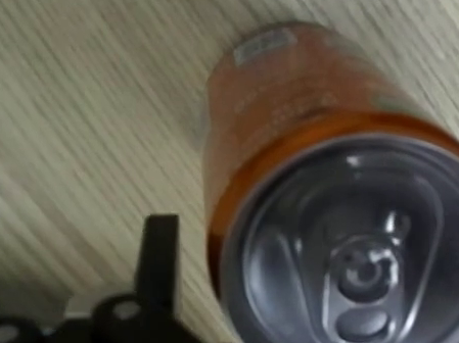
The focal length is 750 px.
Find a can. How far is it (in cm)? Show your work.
Pixel: (360, 249)
Edges: (231, 325), (429, 114)
Apparent size = √((429 − 231)² + (325 − 114)²) = 289 px
Real size ≈ 5.4 cm
Depth = focal length × real size ÷ apparent size = 750 × 5.4 ÷ 289 = 14.0 cm
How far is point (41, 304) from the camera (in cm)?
25.4
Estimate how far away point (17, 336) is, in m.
0.112
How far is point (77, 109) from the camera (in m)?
0.229
